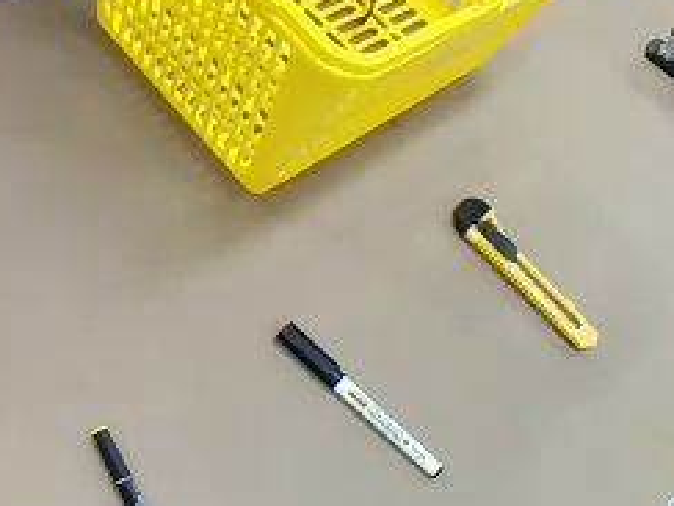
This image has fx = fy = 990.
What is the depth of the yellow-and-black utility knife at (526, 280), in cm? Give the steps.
Real span ≈ 14.5 cm
Endpoints: (459, 203), (585, 349)
Span in pixels = √((585 − 459)² + (349 − 203)²) = 193 px
Depth = focal length × real span ÷ span in pixels = 990 × 14.5 ÷ 193 = 74.4 cm
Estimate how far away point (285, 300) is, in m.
0.658
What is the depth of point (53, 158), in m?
0.638
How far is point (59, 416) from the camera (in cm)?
56.5
